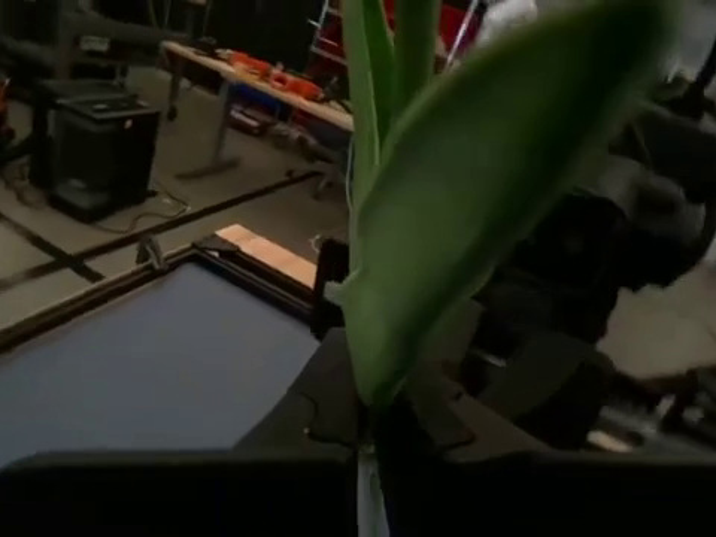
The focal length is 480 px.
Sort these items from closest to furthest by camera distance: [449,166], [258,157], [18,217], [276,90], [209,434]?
[449,166]
[209,434]
[18,217]
[276,90]
[258,157]

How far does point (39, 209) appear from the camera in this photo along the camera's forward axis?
95.13 inches

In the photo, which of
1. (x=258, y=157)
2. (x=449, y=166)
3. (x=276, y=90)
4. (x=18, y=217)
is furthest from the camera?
(x=258, y=157)

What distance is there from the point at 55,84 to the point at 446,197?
295.5 cm

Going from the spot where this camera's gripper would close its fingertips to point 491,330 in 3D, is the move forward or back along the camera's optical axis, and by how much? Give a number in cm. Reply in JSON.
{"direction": "forward", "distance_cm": 9.4}

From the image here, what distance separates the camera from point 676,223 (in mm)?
215

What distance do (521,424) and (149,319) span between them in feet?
1.85

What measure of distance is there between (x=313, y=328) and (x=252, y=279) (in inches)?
21.67

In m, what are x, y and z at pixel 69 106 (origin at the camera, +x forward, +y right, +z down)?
(2.213, -1.382, -0.774)

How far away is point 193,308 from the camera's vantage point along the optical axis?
67.6 cm

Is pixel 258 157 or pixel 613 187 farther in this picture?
pixel 258 157

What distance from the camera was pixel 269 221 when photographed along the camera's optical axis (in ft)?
10.86

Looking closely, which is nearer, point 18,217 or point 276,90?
point 18,217

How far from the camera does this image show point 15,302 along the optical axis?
1.84 metres

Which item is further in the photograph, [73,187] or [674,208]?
[73,187]

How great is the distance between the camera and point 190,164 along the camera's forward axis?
3.64 m

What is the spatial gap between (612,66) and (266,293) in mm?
734

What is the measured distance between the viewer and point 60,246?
2.22 meters

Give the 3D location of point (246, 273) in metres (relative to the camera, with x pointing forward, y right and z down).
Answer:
(0.785, -0.184, 0.009)

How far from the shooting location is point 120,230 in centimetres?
252.8

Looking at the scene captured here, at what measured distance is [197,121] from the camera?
15.009ft

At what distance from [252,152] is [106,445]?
425.8 centimetres

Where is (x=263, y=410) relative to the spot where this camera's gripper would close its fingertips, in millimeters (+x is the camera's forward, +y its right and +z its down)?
(448, -114, 147)

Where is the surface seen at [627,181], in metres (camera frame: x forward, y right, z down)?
(0.204, 0.109, -0.036)

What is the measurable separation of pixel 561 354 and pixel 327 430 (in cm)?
13.7

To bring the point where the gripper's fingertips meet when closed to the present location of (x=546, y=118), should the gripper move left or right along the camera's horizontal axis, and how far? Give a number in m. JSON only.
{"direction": "right", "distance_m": 0.019}

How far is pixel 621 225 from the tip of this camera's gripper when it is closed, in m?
0.13
